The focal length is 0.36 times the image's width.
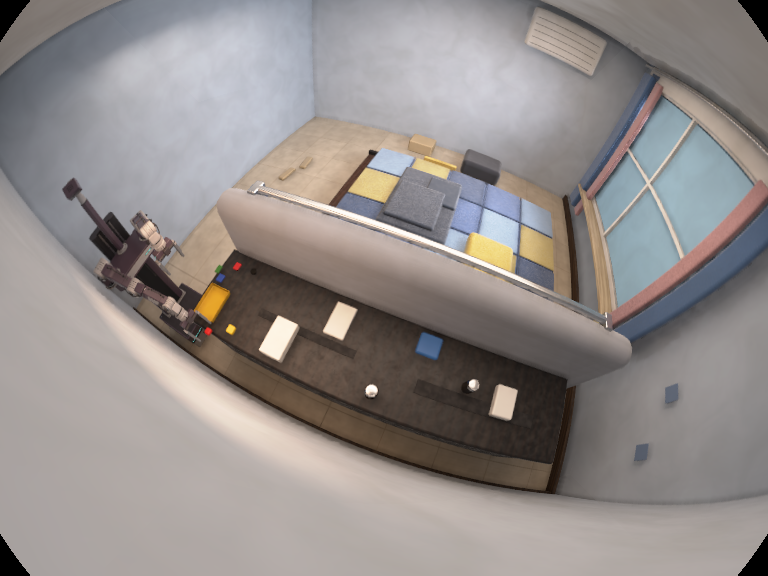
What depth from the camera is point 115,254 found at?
3.787 feet

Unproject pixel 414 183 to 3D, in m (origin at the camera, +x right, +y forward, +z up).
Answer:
(0.315, 2.692, 1.081)

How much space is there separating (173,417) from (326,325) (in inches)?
45.05

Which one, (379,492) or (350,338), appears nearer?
(379,492)

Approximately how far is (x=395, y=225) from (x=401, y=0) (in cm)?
299.2

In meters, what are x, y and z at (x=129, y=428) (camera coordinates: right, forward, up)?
(-0.266, 0.171, -0.147)

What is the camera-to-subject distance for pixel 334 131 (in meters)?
3.744

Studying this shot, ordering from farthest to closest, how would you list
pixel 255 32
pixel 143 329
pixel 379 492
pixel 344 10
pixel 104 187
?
1. pixel 344 10
2. pixel 255 32
3. pixel 104 187
4. pixel 143 329
5. pixel 379 492

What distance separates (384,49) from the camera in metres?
2.712

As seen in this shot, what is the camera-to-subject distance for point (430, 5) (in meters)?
2.005

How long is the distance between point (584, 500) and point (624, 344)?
1.160m

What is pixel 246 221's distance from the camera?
4.296ft

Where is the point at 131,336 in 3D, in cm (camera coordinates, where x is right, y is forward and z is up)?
(-88.0, 66.1, -16.9)

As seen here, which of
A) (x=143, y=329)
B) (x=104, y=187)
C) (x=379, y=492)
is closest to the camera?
(x=379, y=492)

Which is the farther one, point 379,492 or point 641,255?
point 641,255

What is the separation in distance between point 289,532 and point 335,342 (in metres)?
1.254

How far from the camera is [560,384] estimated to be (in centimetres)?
139.7

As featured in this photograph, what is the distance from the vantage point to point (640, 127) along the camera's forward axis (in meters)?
1.525

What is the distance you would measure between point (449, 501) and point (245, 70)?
12.715 ft

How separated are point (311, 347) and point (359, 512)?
113.6cm

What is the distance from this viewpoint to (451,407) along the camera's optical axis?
1306mm

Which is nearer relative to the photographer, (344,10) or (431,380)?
(431,380)

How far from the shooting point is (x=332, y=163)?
3308mm
